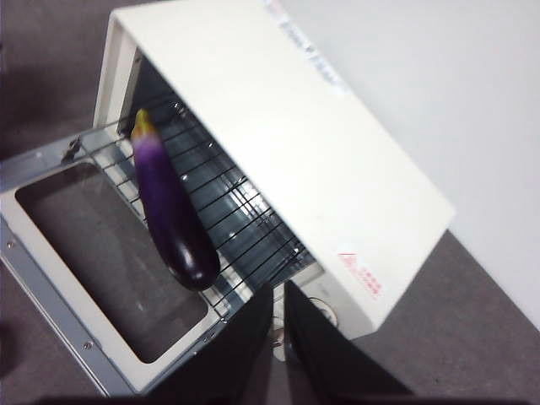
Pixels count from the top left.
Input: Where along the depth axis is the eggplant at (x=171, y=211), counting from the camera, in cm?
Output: 35.7
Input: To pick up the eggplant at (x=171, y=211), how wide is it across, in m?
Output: 0.044
